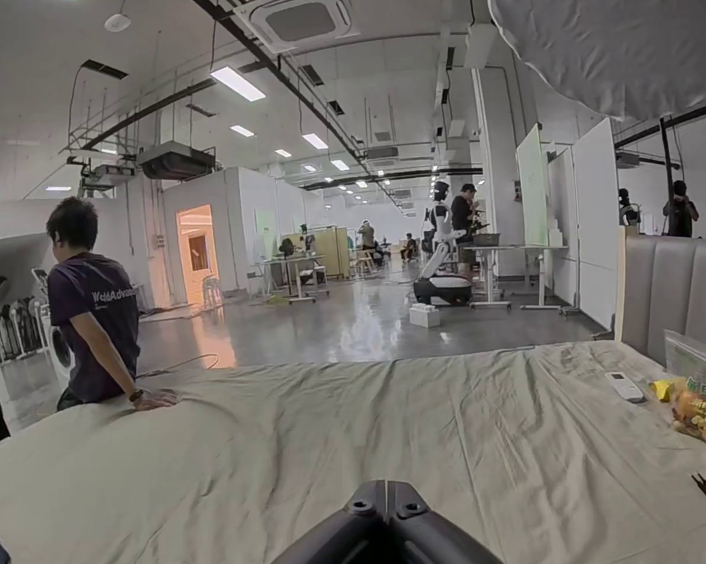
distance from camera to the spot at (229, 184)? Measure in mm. 7000
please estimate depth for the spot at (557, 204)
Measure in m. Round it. 3.43
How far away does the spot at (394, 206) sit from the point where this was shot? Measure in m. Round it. 7.17
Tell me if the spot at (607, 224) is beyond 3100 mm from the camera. no
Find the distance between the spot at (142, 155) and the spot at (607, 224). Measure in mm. 7780
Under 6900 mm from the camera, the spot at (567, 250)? yes
